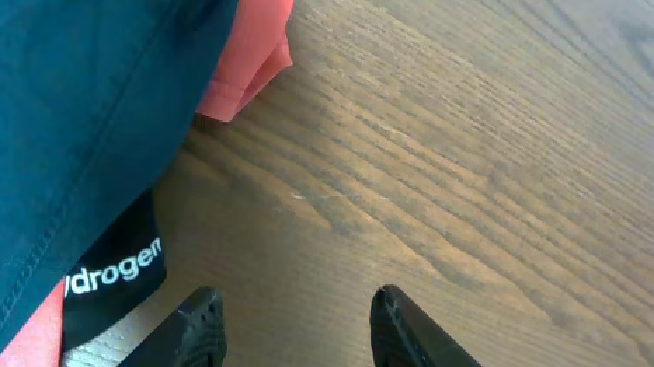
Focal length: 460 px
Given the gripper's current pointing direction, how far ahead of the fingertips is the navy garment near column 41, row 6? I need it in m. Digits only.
0.107
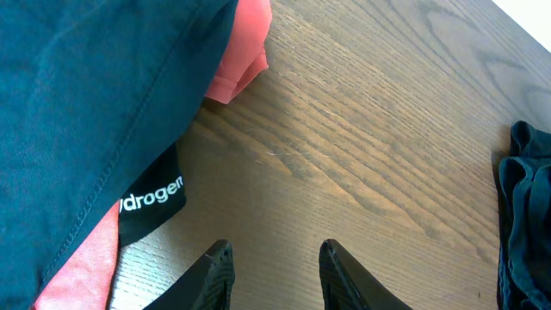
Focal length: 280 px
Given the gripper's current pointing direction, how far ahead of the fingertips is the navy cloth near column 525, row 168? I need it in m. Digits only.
0.217
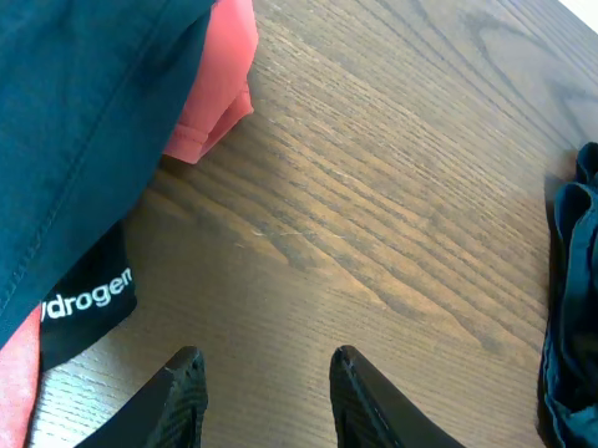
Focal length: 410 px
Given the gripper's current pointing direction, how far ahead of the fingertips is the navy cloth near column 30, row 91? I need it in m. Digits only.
0.094
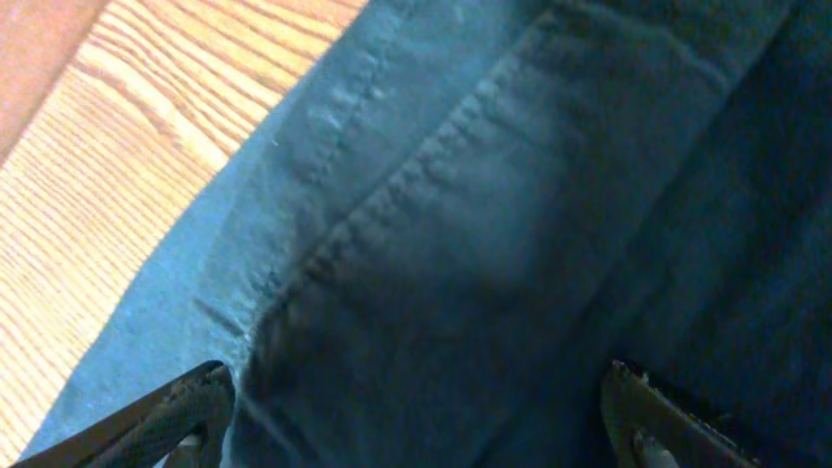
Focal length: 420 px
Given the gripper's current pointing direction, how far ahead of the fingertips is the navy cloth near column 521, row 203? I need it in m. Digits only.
0.028
